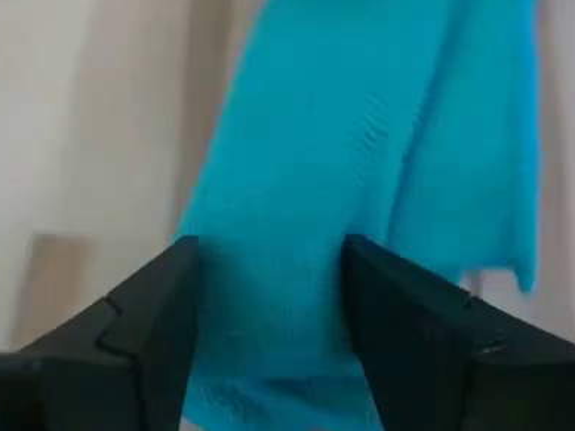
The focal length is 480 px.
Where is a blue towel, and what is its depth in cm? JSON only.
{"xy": [375, 141], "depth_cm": 11.7}
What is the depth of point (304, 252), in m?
0.109
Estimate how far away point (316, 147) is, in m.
0.117
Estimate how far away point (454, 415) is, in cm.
6.4
